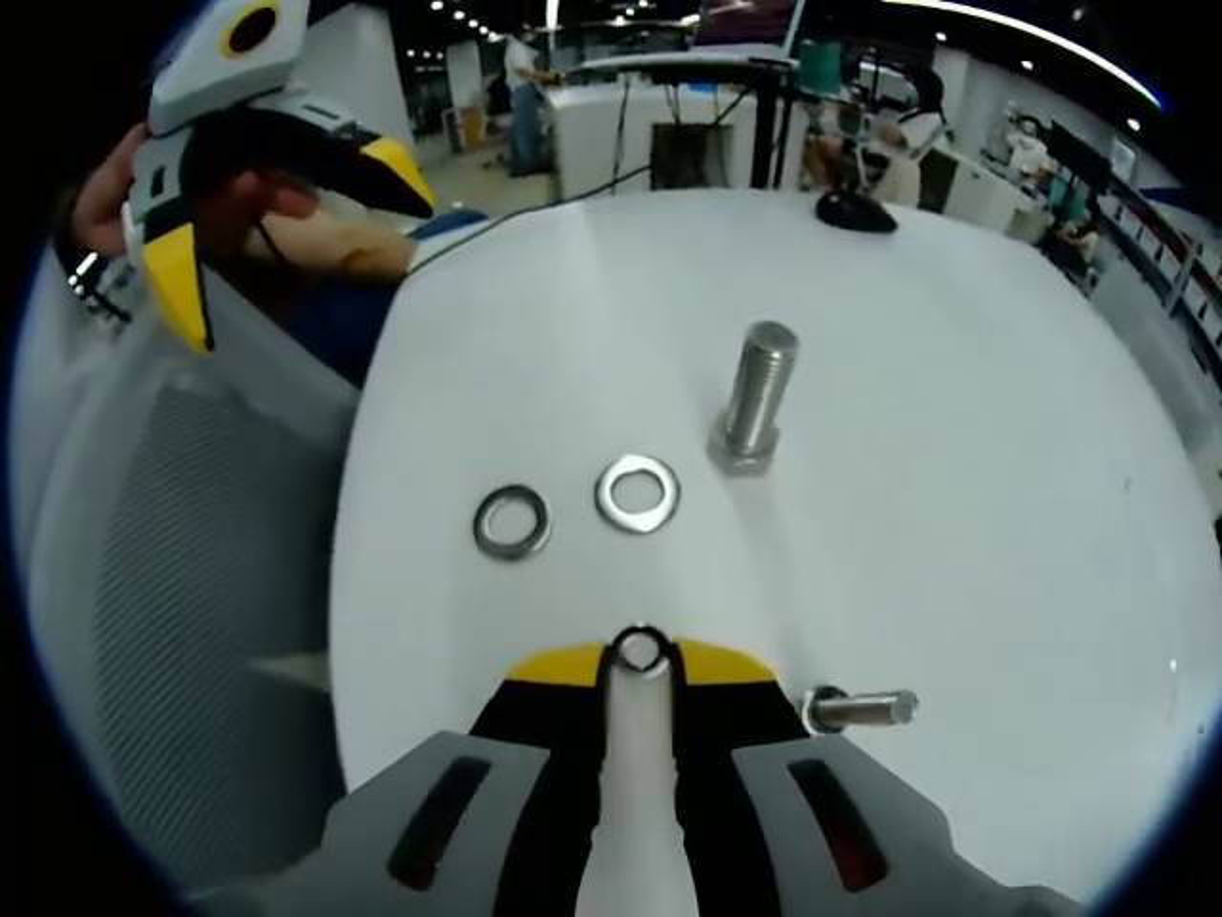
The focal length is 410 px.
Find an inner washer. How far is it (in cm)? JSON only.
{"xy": [646, 520], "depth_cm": 16.4}
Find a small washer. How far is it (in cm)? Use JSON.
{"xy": [506, 495], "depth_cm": 17.5}
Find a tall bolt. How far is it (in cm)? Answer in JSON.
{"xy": [745, 438], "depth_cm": 16.0}
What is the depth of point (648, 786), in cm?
10.8
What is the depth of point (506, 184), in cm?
273.6
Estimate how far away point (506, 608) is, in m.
0.148
